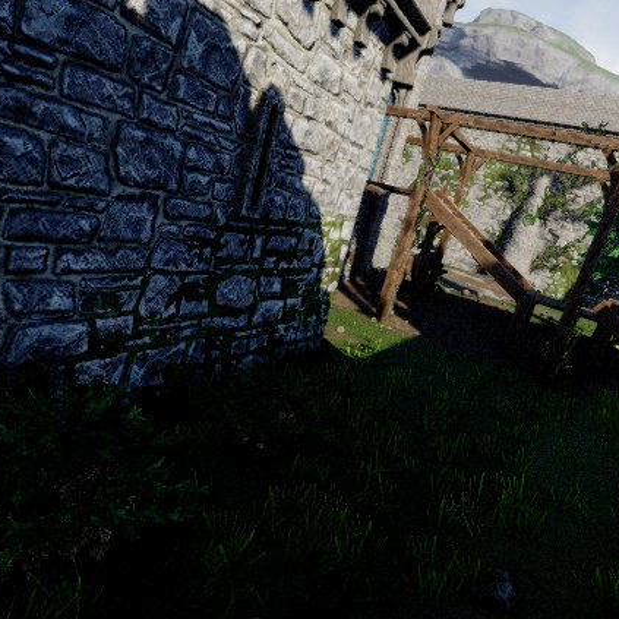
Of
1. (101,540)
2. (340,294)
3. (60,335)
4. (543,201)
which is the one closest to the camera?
(101,540)

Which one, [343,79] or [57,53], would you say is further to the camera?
[343,79]

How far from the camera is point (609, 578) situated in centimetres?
565

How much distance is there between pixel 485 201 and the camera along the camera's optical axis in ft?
140

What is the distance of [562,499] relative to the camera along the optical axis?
24.1 feet

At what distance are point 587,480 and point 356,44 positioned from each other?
950cm

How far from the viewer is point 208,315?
28.7ft

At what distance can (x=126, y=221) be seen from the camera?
6544 mm

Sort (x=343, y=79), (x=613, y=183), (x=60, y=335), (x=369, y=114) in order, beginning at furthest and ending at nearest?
(x=613, y=183), (x=369, y=114), (x=343, y=79), (x=60, y=335)

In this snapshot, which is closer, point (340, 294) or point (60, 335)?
point (60, 335)

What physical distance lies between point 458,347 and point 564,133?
785cm

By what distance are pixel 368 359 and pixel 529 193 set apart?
3404cm

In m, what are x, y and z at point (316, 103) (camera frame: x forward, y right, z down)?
(9.35, 0.13, -4.08)

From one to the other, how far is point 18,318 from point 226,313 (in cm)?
398

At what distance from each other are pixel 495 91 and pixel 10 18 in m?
44.0

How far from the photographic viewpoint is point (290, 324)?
11507 mm

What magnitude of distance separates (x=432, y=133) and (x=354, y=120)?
6879 mm

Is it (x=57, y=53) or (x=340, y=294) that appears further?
(x=340, y=294)

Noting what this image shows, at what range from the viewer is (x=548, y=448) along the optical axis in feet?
32.1

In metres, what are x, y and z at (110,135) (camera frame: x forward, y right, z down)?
(5.92, -2.52, -2.19)

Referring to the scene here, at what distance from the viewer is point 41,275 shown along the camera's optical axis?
5.77 metres

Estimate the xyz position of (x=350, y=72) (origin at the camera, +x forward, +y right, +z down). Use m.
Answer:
(9.98, 0.85, -5.00)

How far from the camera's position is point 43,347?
6110mm
